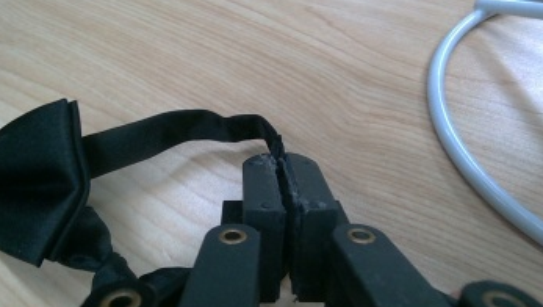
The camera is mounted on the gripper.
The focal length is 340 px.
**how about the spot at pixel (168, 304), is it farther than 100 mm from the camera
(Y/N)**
N

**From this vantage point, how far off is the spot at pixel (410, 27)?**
about 157 mm

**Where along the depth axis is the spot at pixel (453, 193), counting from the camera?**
about 111 mm

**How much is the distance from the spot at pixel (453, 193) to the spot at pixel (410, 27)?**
about 82 mm

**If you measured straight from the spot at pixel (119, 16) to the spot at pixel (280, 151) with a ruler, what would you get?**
about 136 mm

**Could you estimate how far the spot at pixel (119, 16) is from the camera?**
about 178 mm

